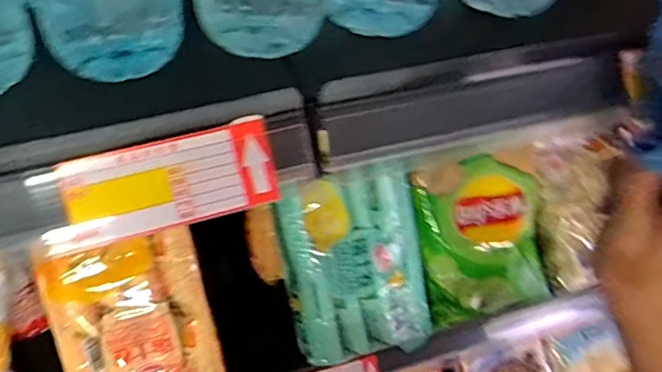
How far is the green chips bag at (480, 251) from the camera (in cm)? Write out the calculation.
Opposite edges: (469, 156), (493, 313)
Actual size ≈ 17.7 cm
Size in pixels = √((493 - 469)² + (313 - 156)²) = 159 px
Focal length ≈ 570 px
Depth = focal length × actual size / size in pixels = 570 × 17.7 / 159 = 63.5 cm
